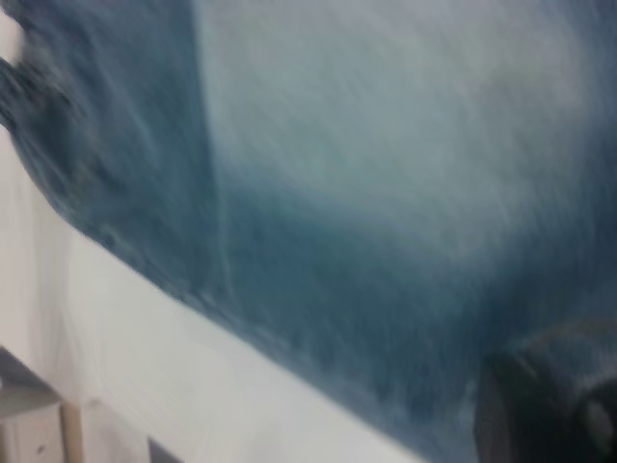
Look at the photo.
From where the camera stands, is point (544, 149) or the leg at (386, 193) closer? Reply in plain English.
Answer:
Point (544, 149) is nearer.
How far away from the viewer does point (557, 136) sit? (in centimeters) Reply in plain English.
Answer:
14.3 cm, roughly.
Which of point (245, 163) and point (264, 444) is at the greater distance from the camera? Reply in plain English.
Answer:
It would be point (264, 444).
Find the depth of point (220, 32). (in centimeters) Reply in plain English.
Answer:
It's 23.7 cm away.
